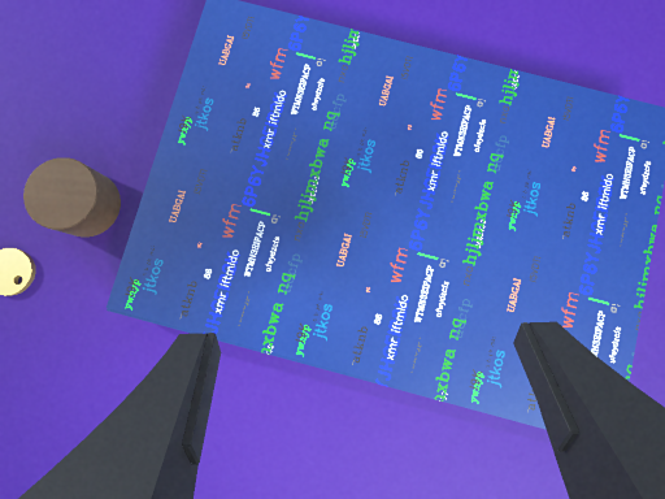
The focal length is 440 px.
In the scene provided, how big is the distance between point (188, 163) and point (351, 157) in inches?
2.58

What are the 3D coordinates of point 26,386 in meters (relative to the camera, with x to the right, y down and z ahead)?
(-0.130, 0.058, 0.188)

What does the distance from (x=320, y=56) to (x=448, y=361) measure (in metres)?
0.134

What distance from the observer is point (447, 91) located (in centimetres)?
18.4

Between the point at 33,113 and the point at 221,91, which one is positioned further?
the point at 33,113

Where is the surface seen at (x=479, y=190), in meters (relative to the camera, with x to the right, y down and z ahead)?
(0.059, -0.024, 0.179)

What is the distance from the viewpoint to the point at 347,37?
0.186 m

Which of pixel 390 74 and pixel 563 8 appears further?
pixel 563 8

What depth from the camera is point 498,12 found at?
0.211 metres

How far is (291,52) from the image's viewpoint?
18.5 cm

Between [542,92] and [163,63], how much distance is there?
0.553 ft

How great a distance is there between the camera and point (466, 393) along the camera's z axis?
6.64 inches

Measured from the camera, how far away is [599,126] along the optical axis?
0.598ft

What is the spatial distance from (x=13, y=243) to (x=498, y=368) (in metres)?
0.211

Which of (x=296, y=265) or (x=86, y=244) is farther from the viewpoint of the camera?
(x=86, y=244)

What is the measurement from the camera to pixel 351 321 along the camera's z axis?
172 millimetres

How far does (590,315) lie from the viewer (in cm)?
17.3
